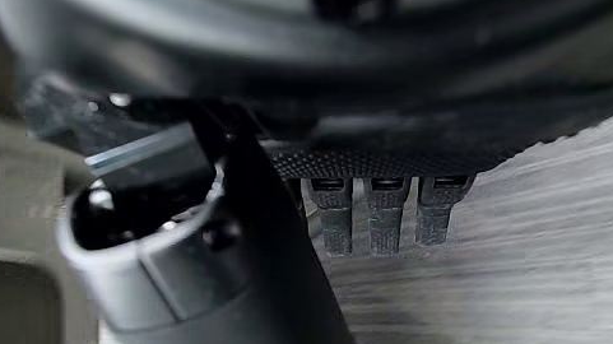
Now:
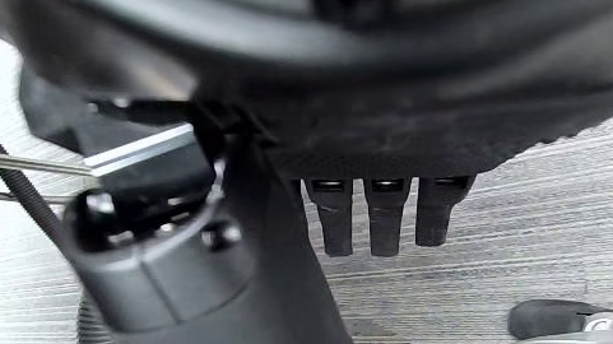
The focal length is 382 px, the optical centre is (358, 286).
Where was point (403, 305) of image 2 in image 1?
[437, 302]
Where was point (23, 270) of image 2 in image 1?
hidden
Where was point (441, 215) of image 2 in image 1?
on the gripper
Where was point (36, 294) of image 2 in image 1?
hidden
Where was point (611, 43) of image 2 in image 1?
on the gripper
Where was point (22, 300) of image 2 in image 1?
hidden
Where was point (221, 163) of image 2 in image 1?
on the gripper
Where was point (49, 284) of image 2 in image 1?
hidden
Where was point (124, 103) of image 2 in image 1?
on the gripper
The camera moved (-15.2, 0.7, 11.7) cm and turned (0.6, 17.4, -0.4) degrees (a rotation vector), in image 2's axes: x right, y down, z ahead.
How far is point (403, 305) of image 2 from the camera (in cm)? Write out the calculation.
In image 1: (437, 302)
Lens distortion: small
With the camera's turn undone = (437, 302) rotated by (-0.6, -17.4, 0.4) degrees = (320, 306)
Disparity in x = 320 - 403 = -83 px
Pixels from centre = 320 - 358 = -38 px
Depth = (focal length · move right - pixels from centre · move ahead) / disparity = (382 · (-15.2) - (-38) · 11.7) / (-83) = (-5806.4 - (-444.6)) / (-83) = -5361.8 / (-83) = 64.6 cm
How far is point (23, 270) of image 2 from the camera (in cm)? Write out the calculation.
In image 1: hidden, so can't triangulate
Depth by eye ≈ 108.3 cm
